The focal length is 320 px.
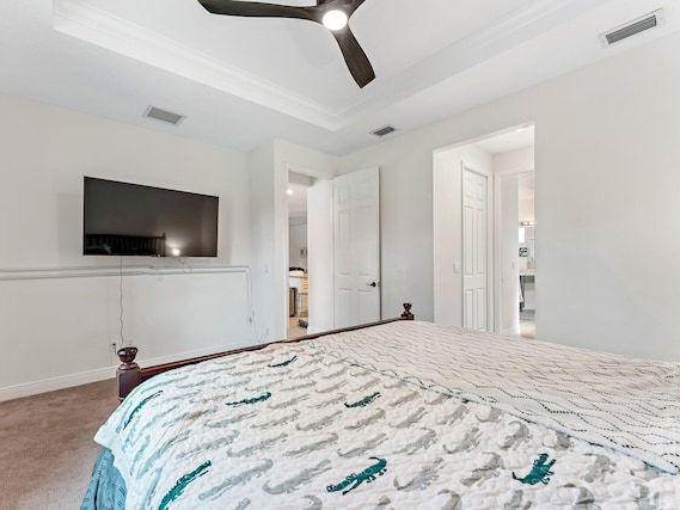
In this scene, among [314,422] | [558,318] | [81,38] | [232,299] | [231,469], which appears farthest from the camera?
[232,299]

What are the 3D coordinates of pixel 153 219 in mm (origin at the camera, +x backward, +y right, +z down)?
(-3313, -1877, -362)

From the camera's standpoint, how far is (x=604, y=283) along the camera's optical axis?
2.28 meters

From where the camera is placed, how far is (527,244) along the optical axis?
7554 mm

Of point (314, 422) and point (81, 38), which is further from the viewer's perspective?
point (81, 38)

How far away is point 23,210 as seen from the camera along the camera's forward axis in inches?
113

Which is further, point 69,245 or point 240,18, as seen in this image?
point 69,245

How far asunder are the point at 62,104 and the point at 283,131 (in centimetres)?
199

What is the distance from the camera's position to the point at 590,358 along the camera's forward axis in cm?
144

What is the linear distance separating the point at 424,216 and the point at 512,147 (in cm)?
170

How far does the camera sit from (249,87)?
291cm

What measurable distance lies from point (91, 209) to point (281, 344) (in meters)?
2.45

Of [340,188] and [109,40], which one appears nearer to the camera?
[109,40]

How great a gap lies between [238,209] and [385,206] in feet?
6.12

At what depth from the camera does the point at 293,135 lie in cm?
371

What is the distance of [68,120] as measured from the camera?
3085 millimetres

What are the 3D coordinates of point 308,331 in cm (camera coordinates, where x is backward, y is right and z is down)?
(-482, -45, 113)

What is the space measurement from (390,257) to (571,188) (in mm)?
1856

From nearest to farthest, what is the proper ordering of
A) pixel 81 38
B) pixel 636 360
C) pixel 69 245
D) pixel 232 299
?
1. pixel 636 360
2. pixel 81 38
3. pixel 69 245
4. pixel 232 299

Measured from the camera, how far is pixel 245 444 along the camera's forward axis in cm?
81

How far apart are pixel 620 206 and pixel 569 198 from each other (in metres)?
0.32

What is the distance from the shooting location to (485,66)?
2.38 m

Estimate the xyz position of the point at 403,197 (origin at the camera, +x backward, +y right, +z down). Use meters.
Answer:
(-3.64, 0.72, -0.65)
